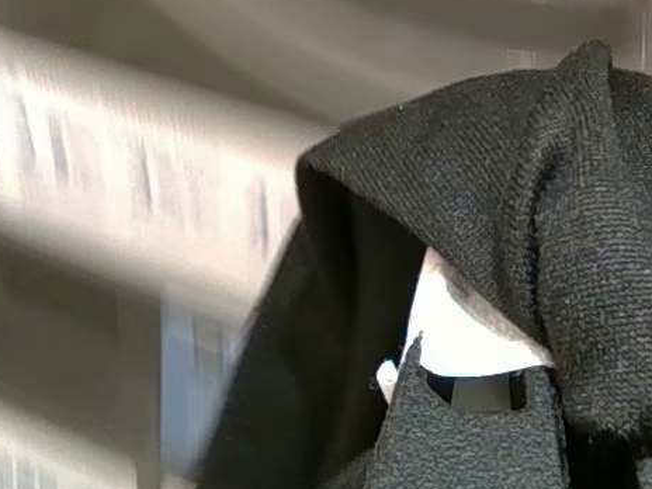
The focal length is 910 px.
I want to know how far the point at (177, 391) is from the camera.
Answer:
Roughly 50.5 cm
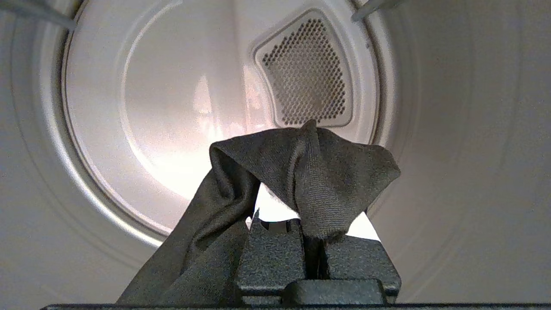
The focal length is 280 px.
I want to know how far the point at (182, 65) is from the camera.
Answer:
Roughly 48.0 cm
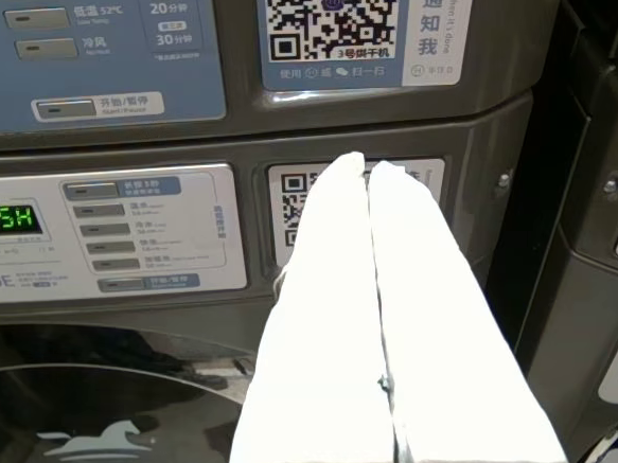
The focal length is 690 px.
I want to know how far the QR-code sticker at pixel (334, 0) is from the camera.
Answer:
Roughly 31.4 cm
